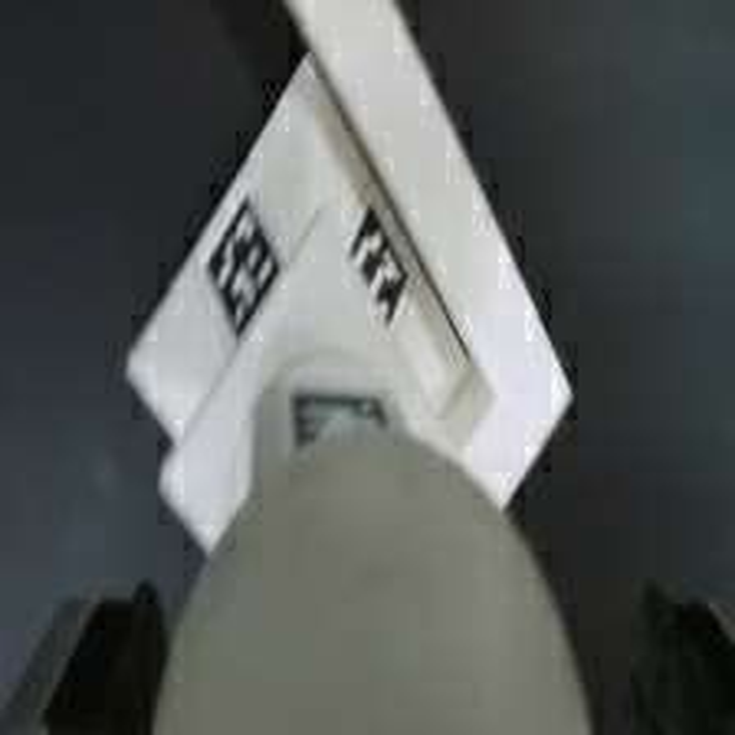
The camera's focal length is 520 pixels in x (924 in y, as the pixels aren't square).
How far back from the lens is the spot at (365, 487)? 67 mm
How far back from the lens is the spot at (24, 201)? 171 mm
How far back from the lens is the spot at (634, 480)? 228 mm
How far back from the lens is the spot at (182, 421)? 174 mm
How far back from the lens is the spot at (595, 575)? 233 mm
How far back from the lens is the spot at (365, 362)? 132 mm
